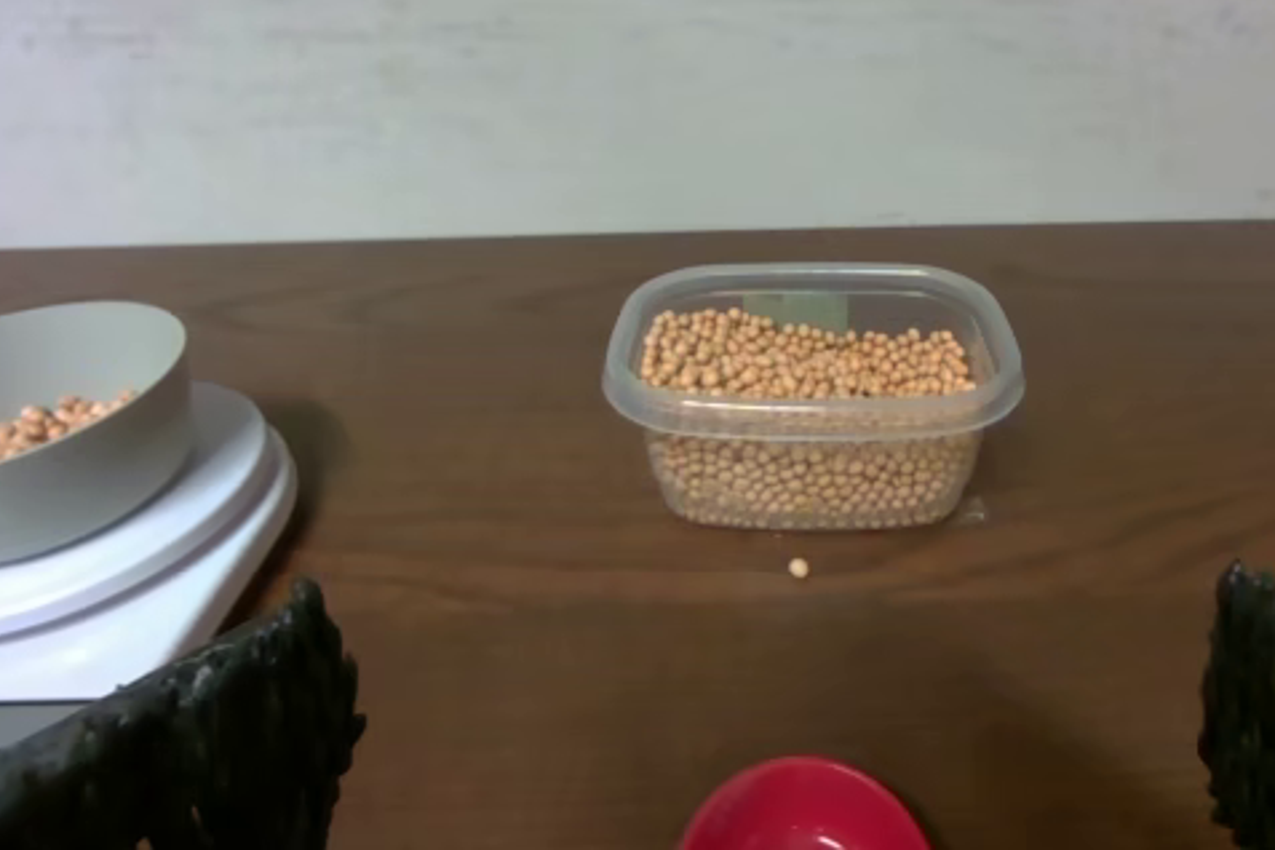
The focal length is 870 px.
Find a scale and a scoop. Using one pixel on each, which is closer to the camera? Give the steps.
Scale: at (49, 626), depth ≈ 28.6 cm
Scoop: at (797, 805), depth ≈ 22.4 cm
Depths: 22.4 < 28.6
Answer: scoop
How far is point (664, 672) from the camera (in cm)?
29.5
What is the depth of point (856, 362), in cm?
37.4
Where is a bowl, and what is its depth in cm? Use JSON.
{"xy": [1, 511], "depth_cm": 26.7}
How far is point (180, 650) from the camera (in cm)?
28.4
